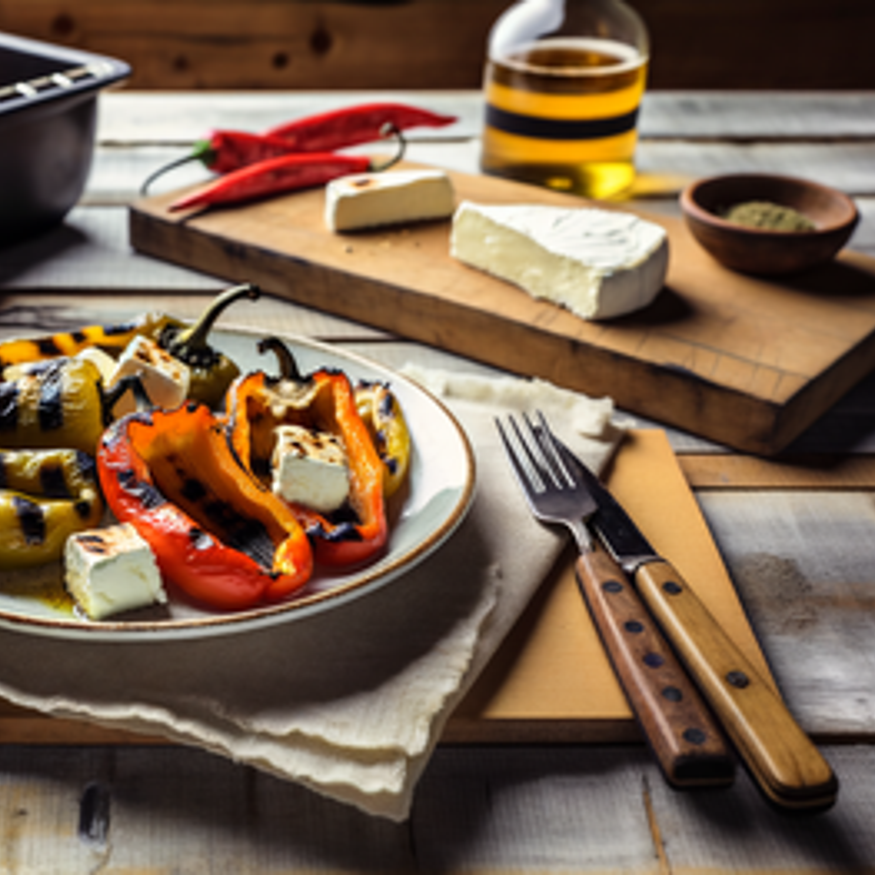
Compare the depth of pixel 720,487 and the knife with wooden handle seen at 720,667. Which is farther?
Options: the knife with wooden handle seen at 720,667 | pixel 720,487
pixel 720,487

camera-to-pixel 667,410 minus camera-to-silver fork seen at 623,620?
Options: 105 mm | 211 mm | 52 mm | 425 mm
211 mm

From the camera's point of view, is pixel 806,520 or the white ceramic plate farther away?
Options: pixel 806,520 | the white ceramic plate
pixel 806,520

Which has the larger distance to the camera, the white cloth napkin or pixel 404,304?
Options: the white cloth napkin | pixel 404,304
pixel 404,304

